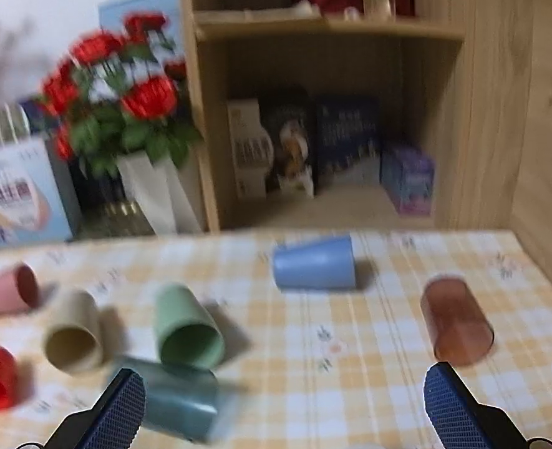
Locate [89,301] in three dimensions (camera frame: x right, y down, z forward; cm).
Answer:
(-24.0, 9.3, 44.8)

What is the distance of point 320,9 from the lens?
2.177 ft

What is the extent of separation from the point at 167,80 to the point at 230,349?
38.6cm

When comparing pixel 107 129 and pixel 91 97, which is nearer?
pixel 107 129

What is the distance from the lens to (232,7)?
30.98 inches

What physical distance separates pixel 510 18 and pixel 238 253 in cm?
59.7

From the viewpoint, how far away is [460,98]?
55.2 cm

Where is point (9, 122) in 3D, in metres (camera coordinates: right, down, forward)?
(-0.649, -0.273, 0.762)

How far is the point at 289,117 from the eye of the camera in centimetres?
78.0

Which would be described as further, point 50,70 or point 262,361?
point 50,70

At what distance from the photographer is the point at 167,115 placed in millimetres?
521

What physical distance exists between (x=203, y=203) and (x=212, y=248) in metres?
0.103

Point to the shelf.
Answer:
[325,30]

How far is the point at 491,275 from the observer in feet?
1.704

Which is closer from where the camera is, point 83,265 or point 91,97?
point 91,97

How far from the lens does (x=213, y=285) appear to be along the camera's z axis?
0.539 metres

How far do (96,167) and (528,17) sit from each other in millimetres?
766

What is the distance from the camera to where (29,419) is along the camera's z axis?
325 millimetres
